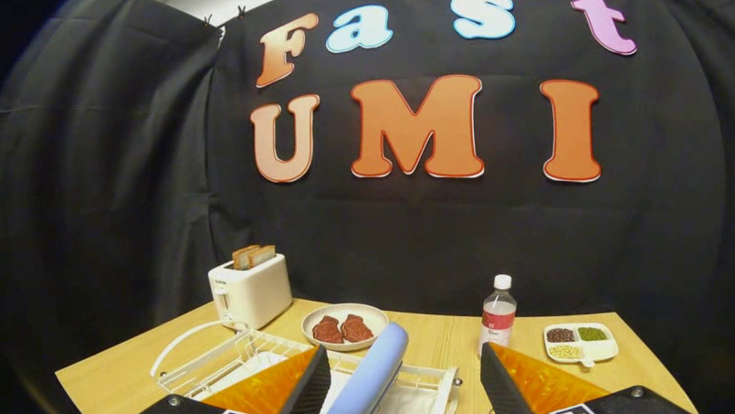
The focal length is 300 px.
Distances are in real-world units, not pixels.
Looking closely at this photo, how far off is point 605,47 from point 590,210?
53.8 centimetres

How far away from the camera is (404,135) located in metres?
0.736

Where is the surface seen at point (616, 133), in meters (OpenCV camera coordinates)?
(0.596, -0.223, 0.521)

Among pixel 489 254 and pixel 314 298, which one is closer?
pixel 489 254

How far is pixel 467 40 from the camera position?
0.646m

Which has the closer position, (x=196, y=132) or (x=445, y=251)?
(x=445, y=251)

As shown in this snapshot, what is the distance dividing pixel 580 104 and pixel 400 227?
59.3cm

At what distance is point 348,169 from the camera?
814mm

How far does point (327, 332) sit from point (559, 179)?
0.660 metres

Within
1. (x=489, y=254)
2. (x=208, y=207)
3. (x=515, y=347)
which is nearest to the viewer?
(x=515, y=347)

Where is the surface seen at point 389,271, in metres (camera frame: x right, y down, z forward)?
(0.057, 0.201, 0.792)

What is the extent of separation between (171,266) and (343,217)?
2.399ft

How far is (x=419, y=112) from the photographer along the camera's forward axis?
28.15 inches

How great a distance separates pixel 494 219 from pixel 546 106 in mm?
351

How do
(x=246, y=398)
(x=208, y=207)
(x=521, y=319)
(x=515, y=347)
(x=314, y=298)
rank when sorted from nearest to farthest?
1. (x=246, y=398)
2. (x=515, y=347)
3. (x=521, y=319)
4. (x=314, y=298)
5. (x=208, y=207)

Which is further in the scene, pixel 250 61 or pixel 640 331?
pixel 250 61

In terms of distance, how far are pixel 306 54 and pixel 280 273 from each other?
76.9 centimetres

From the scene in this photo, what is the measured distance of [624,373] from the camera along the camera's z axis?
0.281 metres

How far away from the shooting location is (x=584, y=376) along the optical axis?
0.323 metres

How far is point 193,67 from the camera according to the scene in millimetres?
939

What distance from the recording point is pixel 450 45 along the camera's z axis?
666 mm

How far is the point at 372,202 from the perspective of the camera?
791 mm

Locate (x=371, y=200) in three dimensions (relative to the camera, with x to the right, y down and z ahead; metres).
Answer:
(0.009, -0.020, 0.794)
